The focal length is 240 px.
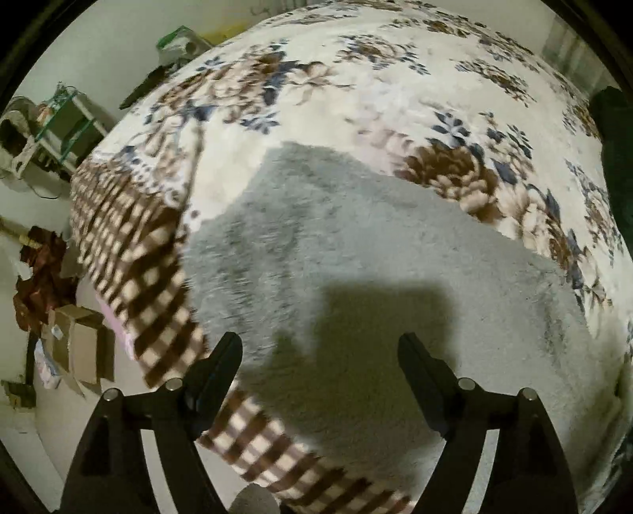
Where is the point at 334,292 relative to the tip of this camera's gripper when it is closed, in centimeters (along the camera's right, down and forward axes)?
(1.3, -1.5, 6.7)

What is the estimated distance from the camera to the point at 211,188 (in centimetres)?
25.6

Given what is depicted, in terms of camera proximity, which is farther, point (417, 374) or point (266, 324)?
point (266, 324)

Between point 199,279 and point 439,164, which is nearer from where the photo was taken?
point 199,279

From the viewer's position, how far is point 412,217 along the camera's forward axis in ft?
0.69

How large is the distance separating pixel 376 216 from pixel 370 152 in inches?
4.23

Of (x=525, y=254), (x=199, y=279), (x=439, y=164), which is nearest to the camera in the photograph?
(x=199, y=279)

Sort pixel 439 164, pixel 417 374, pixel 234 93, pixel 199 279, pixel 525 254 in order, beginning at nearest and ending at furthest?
pixel 417 374
pixel 199 279
pixel 525 254
pixel 439 164
pixel 234 93

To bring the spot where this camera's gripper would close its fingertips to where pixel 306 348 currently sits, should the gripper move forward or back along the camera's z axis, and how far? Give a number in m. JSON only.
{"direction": "forward", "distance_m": 0.055}

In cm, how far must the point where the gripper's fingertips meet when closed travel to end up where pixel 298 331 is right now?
6.1

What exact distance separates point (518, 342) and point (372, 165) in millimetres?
255

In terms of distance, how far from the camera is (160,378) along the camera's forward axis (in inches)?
7.40

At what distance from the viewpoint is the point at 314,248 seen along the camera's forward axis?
20.0cm

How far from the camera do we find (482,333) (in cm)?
18.1

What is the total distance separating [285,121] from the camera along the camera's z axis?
0.935 feet

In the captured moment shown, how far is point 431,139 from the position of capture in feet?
0.89

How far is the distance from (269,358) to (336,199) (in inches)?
5.88

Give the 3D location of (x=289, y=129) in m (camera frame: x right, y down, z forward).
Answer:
(-0.039, -0.184, 0.280)

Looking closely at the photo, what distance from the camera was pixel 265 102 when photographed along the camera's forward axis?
303 millimetres

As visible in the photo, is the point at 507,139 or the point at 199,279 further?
the point at 507,139

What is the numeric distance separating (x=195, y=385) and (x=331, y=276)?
14.5 cm

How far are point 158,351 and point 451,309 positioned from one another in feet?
0.92

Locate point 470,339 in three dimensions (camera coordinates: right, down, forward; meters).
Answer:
(0.138, 0.064, 0.181)

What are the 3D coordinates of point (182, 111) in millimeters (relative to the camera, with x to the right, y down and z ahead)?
(-253, -291, 325)

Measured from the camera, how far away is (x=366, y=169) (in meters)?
0.22

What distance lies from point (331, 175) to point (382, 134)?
0.13 m

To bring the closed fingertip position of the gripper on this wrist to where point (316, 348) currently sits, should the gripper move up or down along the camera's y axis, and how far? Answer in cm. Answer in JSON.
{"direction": "down", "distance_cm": 3.0}
